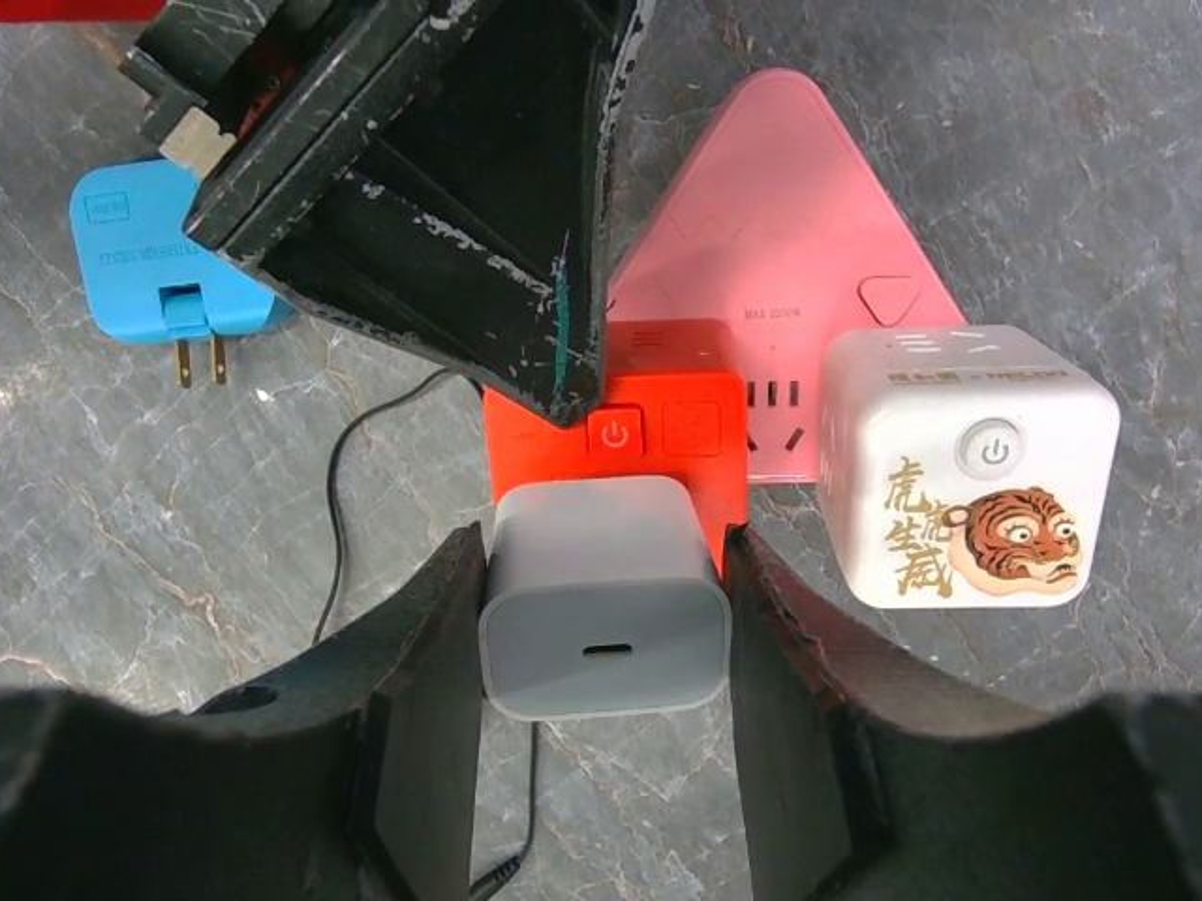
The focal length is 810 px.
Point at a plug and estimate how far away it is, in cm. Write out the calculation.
Pixel: (169, 291)
Edge pixels: (91, 174), (224, 360)
Size in the image = √((224 - 91)² + (360 - 174)²) = 229 px
Real size ≈ 7.0 cm
Distance = focal length · real size / size in the image = 810 · 7.0 / 229 = 24.8 cm
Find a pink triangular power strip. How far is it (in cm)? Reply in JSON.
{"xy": [776, 252], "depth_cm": 22.3}
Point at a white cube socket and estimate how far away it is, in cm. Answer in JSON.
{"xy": [966, 421], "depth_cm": 17.6}
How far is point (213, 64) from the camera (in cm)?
10.9
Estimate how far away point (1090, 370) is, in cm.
26.4
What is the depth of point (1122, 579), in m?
0.274
